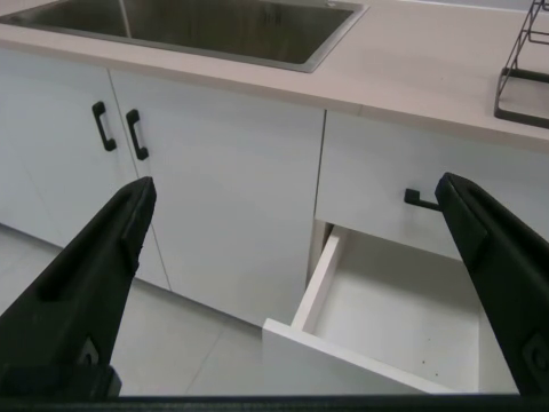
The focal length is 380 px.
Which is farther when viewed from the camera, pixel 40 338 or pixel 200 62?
pixel 200 62

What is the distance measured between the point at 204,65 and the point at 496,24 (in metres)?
0.641

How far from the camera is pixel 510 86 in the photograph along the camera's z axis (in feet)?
1.804

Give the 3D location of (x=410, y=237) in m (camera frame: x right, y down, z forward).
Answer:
(0.224, 0.053, 0.622)

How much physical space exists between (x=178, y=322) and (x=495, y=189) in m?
0.878

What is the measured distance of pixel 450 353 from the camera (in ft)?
2.223

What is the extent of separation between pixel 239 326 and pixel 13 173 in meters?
0.741

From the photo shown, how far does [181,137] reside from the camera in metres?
0.686

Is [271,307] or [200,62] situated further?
[271,307]

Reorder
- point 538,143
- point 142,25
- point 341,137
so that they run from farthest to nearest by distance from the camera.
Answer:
point 142,25
point 341,137
point 538,143

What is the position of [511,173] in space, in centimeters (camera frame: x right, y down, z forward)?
(31.3, -4.3, 49.8)

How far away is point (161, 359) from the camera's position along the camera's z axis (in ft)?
3.283

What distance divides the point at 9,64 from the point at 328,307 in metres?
0.803

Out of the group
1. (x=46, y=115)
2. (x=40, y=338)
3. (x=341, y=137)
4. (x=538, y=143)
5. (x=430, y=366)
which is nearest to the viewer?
(x=40, y=338)

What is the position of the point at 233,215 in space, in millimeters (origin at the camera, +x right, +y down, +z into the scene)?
(-82, 21, 755)

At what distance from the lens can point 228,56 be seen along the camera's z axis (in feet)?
2.070

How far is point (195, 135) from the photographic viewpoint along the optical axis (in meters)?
0.668

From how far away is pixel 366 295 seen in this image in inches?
30.11

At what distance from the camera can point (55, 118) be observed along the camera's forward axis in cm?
79.2

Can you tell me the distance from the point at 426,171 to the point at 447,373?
14.57 inches

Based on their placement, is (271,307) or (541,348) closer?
(541,348)

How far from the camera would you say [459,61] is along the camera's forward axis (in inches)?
25.10

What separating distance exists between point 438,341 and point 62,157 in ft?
2.926
